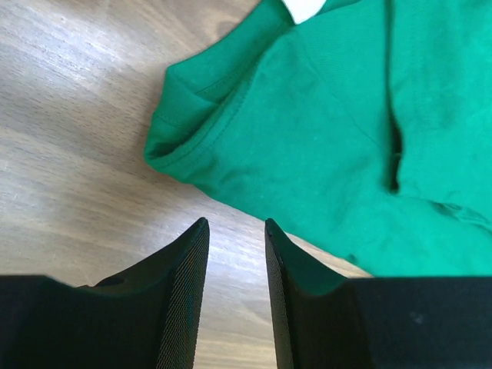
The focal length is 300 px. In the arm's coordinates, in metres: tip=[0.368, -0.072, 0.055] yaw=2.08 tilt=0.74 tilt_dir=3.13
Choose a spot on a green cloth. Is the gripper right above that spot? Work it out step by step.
Green cloth: at (275, 119)
Going straight down, the gripper lands at: (212, 205)
Gap right in the picture ≈ 0.036 m
Gap up in the picture ≈ 0.050 m
Picture right, in the arm's axes = (cos(yaw), sin(yaw)) = (cos(2.08), sin(2.08)) = (-0.487, 0.873)
Picture up, in the arm's axes = (-sin(yaw), cos(yaw)) = (-0.873, -0.487)
Move = gap right × picture right + gap up × picture up = 0.036 × (-0.487, 0.873) + 0.050 × (-0.873, -0.487) = (-0.061, 0.007) m
Goal = tip + move = (0.368, -0.072) + (-0.061, 0.007) = (0.307, -0.065) m
Distance to move = √((-0.061)² + 0.007²) = 0.061 m
Lined up (within 0.02 m)? 0.061 ≥ 0.02, so no
